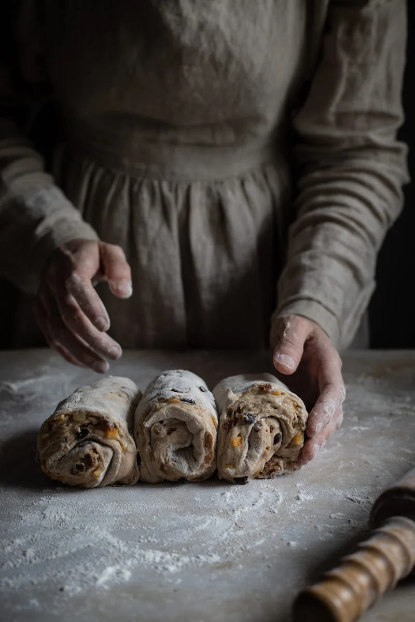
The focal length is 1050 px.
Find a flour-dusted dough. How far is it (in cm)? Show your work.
Pixel: (92, 435)
Endpoints: (63, 481), (127, 378)
Size in the image = √((127 − 63)² + (481 − 378)²) = 121 px
True size ≈ 13.5 cm
Depth = focal length × true size ÷ size in the image = 1050 × 13.5 ÷ 121 = 117.1 cm
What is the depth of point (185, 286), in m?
1.60
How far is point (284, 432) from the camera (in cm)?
118.8
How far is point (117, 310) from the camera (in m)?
1.60
